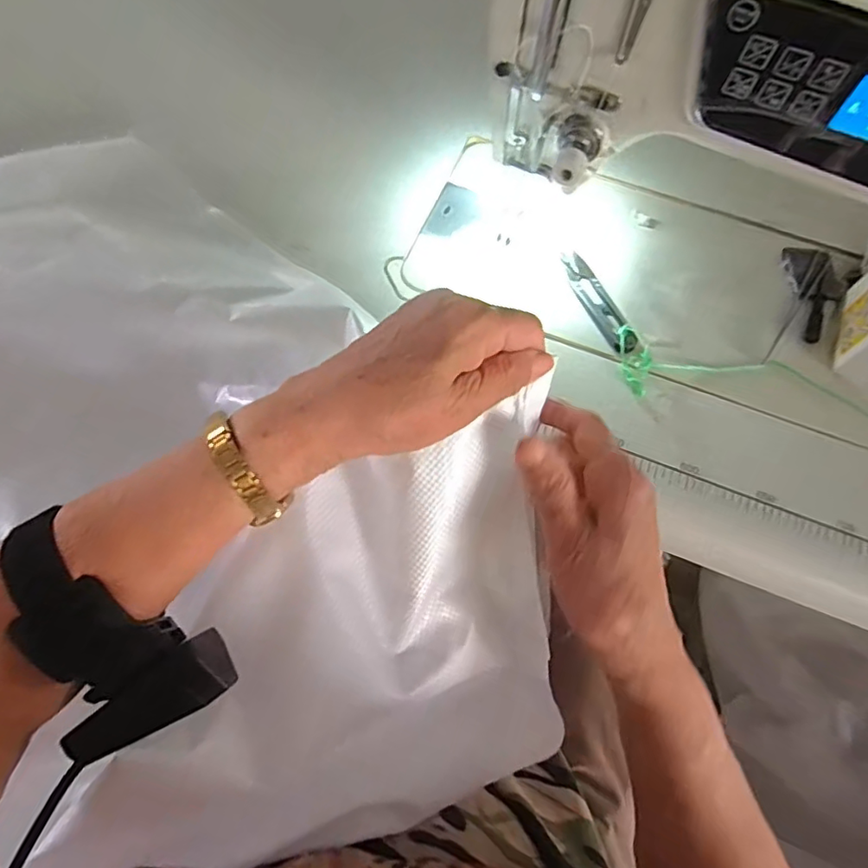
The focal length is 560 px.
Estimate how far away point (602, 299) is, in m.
0.41
